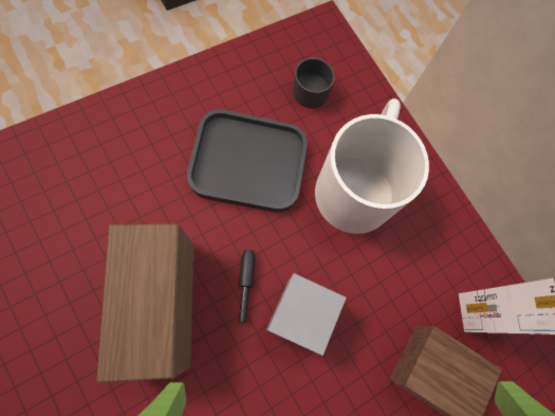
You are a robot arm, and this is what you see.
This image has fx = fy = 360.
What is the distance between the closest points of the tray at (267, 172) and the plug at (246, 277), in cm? 4
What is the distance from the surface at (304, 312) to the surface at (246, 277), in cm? 6
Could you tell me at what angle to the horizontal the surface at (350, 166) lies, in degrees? 0
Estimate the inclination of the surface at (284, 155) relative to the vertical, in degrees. 90
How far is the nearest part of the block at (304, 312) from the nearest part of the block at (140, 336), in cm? 6
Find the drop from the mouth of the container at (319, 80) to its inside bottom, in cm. 2
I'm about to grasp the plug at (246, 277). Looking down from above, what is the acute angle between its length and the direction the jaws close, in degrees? 87
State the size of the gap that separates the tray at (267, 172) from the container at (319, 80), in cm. 3
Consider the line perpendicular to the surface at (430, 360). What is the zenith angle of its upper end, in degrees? 0
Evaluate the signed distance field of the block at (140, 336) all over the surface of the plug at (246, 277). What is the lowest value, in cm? 4
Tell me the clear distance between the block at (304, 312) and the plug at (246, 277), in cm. 2
